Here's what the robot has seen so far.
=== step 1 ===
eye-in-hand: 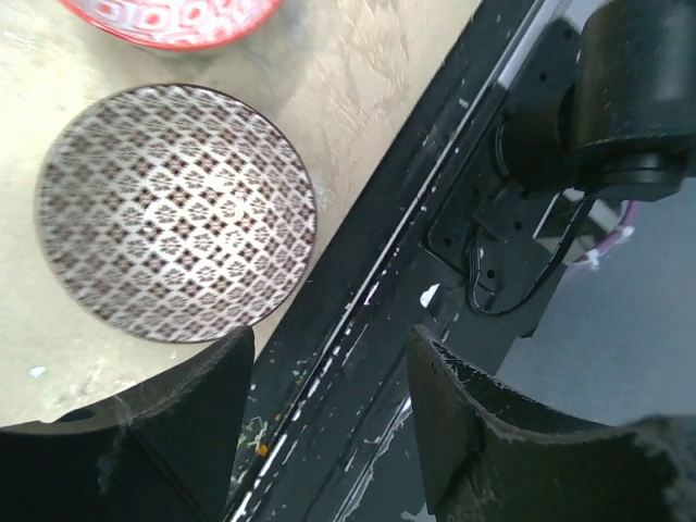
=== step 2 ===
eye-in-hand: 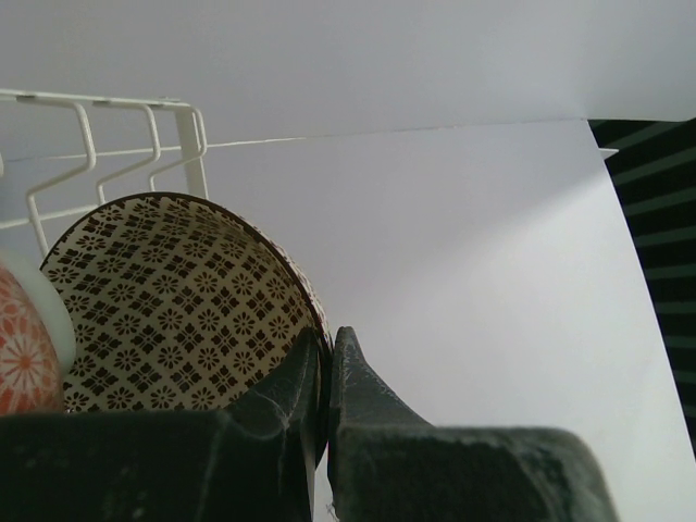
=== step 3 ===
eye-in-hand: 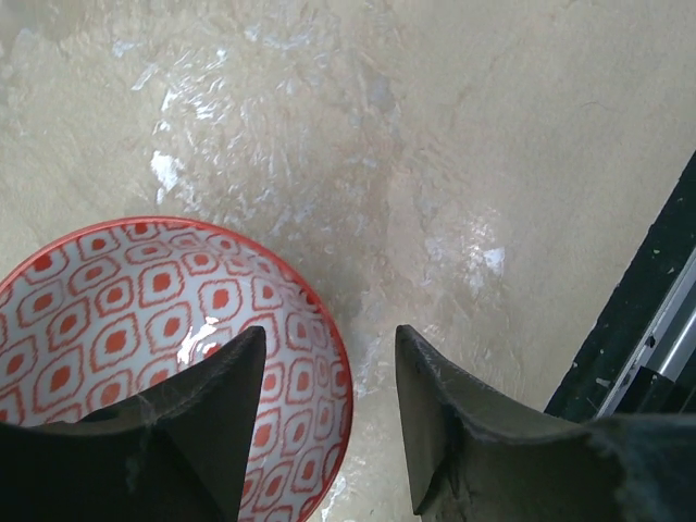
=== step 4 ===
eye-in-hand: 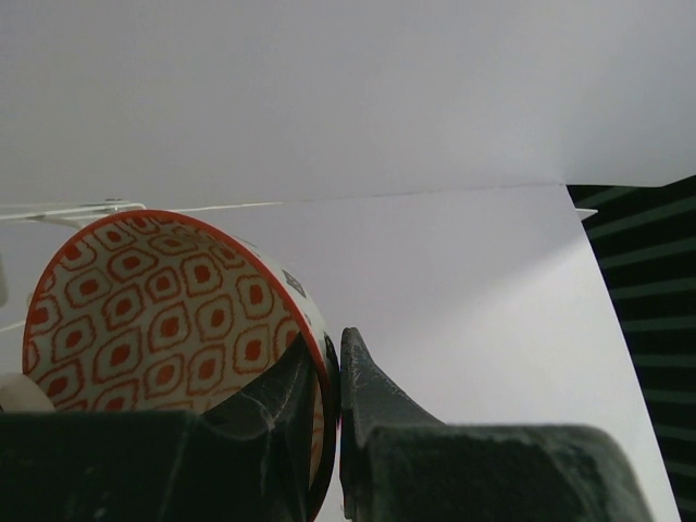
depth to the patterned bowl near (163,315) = 6.9 inches
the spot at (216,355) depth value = 6.8 inches
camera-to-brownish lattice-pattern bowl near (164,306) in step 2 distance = 6.8 inches
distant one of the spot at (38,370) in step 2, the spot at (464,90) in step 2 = The spot at (464,90) in step 2
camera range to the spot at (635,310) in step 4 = 69.9 inches
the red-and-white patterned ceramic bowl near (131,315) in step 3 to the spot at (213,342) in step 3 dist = 1.3 inches
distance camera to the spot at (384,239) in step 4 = 25.5 inches
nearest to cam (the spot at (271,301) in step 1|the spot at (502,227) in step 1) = The spot at (271,301) in step 1
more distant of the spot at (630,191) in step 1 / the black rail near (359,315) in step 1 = The black rail near (359,315) in step 1
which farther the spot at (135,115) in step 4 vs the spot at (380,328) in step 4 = The spot at (380,328) in step 4
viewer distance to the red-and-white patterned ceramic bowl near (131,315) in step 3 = 6.4 inches
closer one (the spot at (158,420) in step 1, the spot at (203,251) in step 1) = The spot at (158,420) in step 1
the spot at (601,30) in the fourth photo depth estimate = 14.0 inches
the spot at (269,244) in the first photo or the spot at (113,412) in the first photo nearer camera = The spot at (113,412) in the first photo
